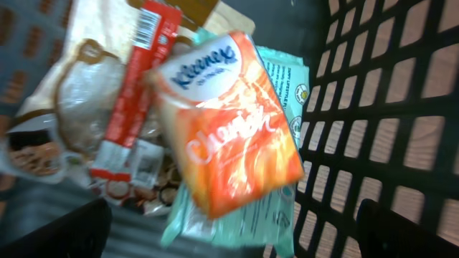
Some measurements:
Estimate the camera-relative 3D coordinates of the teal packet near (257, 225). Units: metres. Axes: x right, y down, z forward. 0.016, 0.057, 0.140
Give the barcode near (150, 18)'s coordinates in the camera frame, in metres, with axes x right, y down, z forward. -0.067, -0.094, 0.196
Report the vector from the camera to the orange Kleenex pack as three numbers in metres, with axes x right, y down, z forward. -0.006, -0.012, 0.102
